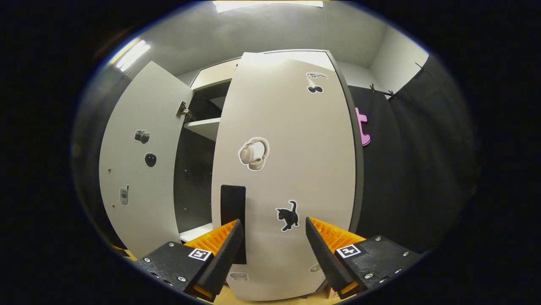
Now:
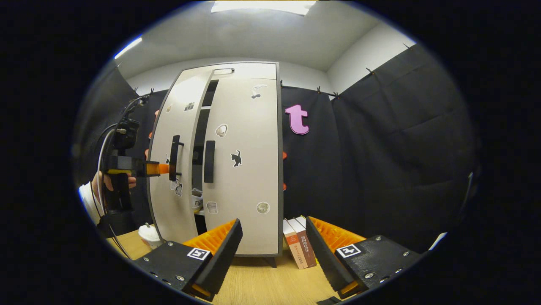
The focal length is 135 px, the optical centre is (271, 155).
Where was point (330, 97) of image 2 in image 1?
[386, 97]
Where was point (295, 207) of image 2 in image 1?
hidden
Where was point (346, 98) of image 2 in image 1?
[404, 97]
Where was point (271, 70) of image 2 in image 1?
[324, 58]
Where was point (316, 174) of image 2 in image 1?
[378, 196]
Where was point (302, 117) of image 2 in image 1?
[362, 122]
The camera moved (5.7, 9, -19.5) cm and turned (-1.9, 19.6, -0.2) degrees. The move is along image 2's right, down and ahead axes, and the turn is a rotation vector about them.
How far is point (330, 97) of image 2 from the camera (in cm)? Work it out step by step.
In image 1: (386, 97)
Lens distortion: too large to triangulate
Depth by eye ≈ 114.2 cm
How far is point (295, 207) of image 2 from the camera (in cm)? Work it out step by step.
In image 1: hidden, so can't triangulate
Depth by eye ≈ 89.2 cm
